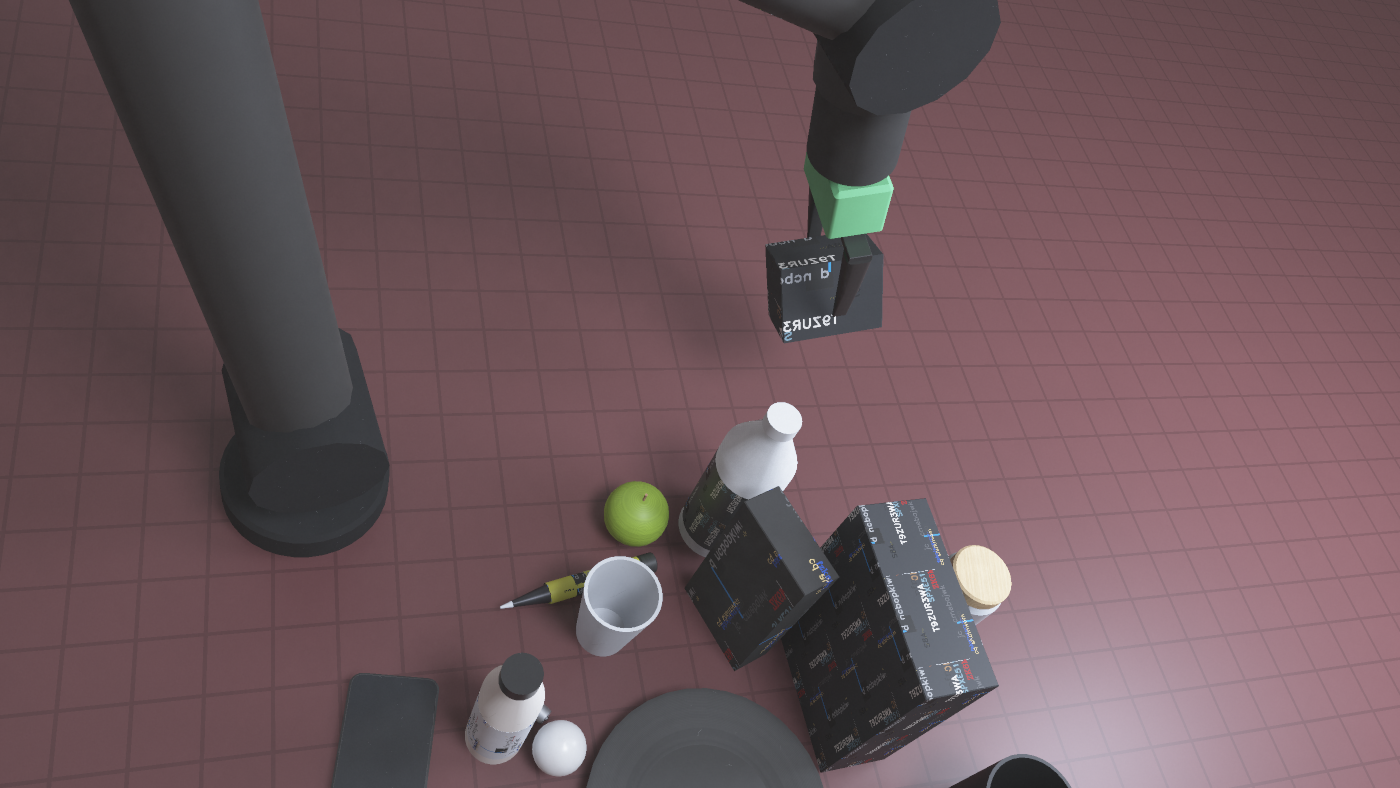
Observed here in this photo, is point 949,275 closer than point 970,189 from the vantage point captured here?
Yes

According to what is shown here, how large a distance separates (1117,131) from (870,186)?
3.127 ft

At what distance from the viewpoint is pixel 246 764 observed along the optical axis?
0.805m

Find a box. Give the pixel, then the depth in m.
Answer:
(759, 578), 0.867 m

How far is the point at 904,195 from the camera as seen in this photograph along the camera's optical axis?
1.377m

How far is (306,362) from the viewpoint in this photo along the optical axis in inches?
28.37

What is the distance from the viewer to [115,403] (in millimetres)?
928

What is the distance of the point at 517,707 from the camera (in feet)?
2.496

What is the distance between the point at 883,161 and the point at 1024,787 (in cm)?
54.3

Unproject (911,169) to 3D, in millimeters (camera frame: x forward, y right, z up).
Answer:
(1409, 277, 294)

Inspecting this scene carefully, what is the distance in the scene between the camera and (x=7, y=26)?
43.89 inches

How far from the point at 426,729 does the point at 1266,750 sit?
2.682 feet

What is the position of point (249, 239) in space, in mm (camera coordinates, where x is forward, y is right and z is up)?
(599, -251, 86)

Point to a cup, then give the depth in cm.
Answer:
[617,604], 94.2 cm

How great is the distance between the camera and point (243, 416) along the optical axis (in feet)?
2.633

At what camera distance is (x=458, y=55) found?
1.283 meters

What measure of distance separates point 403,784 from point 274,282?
0.408 meters

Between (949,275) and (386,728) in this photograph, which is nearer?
(386,728)

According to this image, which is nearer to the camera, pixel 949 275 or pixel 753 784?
pixel 753 784
